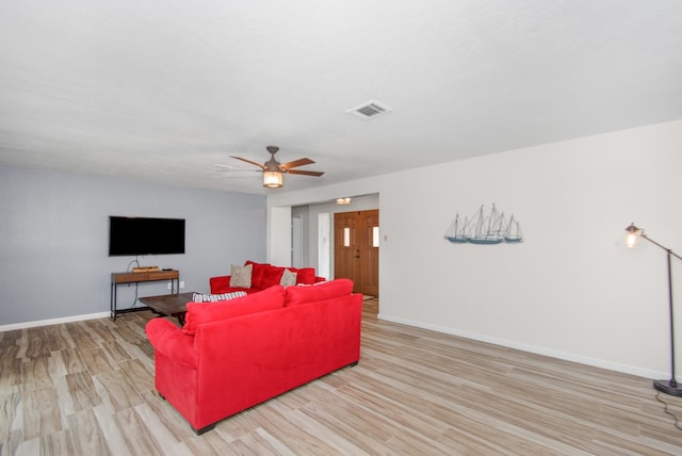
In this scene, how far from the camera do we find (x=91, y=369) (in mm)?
3436

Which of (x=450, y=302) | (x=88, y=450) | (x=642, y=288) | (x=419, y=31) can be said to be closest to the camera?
(x=419, y=31)

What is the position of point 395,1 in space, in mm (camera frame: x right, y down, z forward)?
(262, -1081, 1551)

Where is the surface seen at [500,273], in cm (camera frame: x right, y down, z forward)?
(208, 59, 425)

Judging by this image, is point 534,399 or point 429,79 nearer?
point 429,79

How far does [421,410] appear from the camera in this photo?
8.58 ft

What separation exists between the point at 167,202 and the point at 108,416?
468 centimetres

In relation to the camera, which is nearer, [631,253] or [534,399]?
[534,399]

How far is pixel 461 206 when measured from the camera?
4.62 meters

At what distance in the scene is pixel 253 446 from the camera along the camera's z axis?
85.5 inches

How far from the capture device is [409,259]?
5.20 metres

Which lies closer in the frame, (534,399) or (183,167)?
(534,399)

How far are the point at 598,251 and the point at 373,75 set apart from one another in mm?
3182

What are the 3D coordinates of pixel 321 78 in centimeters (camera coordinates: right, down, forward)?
(-14, -104, 226)

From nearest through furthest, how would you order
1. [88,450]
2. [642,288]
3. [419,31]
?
[419,31] → [88,450] → [642,288]

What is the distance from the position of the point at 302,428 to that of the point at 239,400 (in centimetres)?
53

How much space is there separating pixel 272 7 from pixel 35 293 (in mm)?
6089

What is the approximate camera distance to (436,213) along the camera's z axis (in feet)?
16.0

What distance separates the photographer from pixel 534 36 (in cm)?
181

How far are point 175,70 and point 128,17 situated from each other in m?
0.53

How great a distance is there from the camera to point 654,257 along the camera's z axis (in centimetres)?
325

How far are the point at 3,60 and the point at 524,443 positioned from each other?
4190mm

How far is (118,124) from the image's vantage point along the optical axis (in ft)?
10.3
